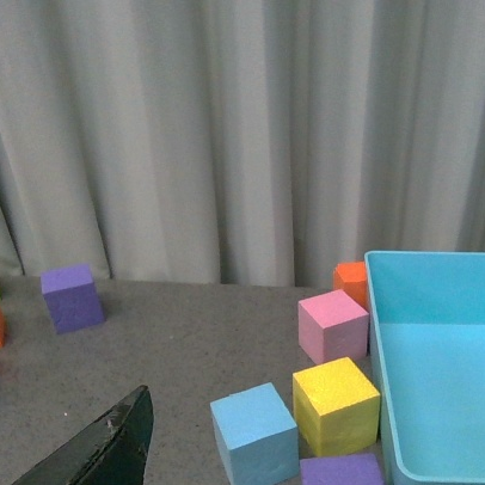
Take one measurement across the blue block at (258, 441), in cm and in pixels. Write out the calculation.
True span: about 8.3 cm
Endpoints: (241, 392), (273, 484)
Span in pixels = sqrt((273 - 241)^2 + (484 - 392)^2) = 97 px
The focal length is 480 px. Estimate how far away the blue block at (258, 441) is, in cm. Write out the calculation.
Depth = focal length * true span / span in pixels = 480 * 8.3 / 97 = 41.1 cm
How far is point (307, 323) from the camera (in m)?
0.542
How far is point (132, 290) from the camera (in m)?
0.695
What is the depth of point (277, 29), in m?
0.545
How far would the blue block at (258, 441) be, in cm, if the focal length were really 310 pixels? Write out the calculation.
Depth = focal length * true span / span in pixels = 310 * 8.3 / 97 = 26.5 cm
